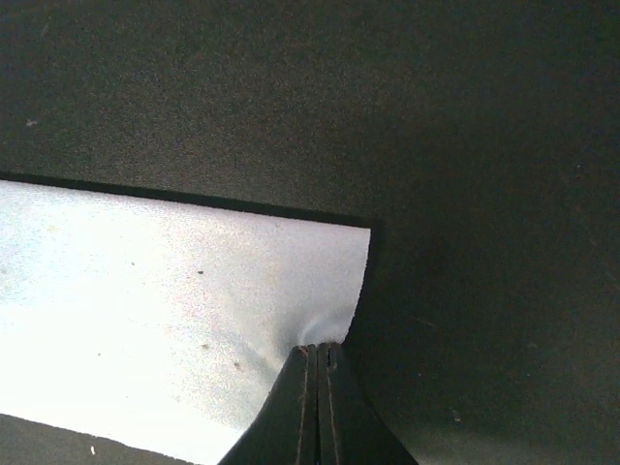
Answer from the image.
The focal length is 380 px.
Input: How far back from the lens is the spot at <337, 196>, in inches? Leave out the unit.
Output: 3.5
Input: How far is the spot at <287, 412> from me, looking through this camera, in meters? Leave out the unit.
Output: 0.061
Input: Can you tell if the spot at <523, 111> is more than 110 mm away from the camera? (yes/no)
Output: no
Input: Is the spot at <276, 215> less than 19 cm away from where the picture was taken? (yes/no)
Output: yes
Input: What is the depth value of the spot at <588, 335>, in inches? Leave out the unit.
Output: 3.4
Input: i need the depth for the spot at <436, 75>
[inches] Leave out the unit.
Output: 3.2
